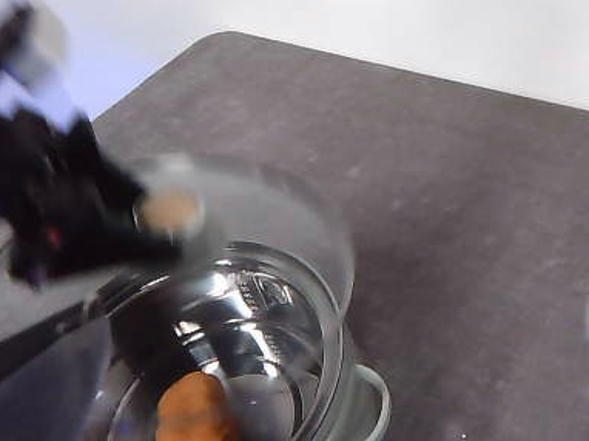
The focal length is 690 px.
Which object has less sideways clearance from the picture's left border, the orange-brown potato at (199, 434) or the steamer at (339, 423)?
the orange-brown potato
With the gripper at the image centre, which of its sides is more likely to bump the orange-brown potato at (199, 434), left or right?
left
